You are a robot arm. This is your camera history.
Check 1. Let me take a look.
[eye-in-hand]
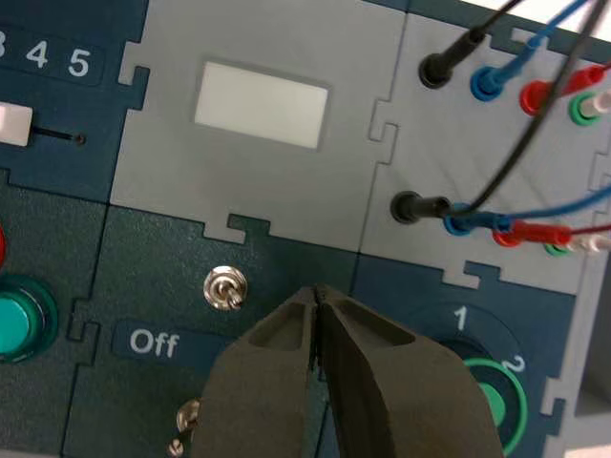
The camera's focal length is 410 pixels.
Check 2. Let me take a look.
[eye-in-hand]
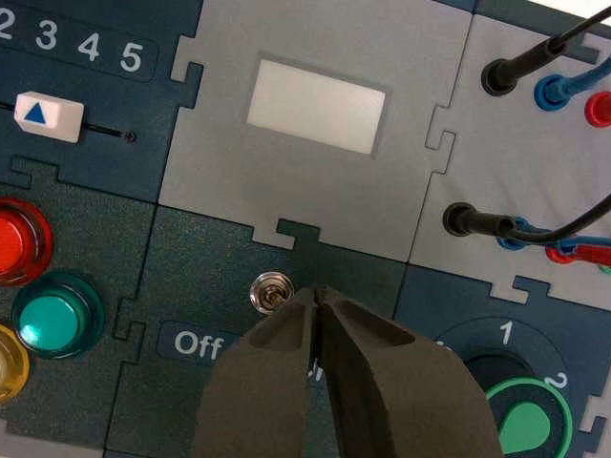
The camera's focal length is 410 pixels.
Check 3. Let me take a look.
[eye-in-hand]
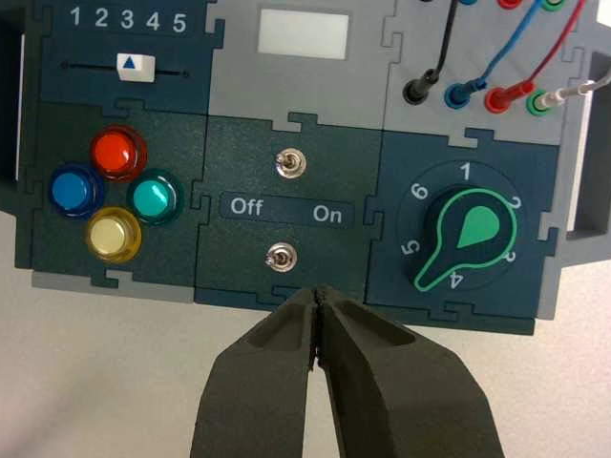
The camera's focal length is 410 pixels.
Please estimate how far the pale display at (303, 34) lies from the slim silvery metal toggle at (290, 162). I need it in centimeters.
7.2

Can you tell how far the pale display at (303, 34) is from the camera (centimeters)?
22.7

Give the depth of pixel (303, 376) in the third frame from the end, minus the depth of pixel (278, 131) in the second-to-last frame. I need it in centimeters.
-7.7

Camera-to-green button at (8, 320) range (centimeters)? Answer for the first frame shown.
14.2

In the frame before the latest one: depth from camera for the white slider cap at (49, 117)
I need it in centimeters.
13.0

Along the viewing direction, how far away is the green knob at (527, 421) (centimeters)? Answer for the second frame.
15.2

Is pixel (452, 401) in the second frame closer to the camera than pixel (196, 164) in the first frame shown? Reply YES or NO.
YES

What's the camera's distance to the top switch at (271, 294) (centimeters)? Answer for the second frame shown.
15.8

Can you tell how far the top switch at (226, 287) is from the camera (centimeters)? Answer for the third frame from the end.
15.9

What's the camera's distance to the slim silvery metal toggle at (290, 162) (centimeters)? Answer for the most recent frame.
23.2

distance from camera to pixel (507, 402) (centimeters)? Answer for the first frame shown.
15.5

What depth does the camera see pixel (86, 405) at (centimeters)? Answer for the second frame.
15.5

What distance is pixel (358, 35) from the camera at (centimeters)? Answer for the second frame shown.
15.3

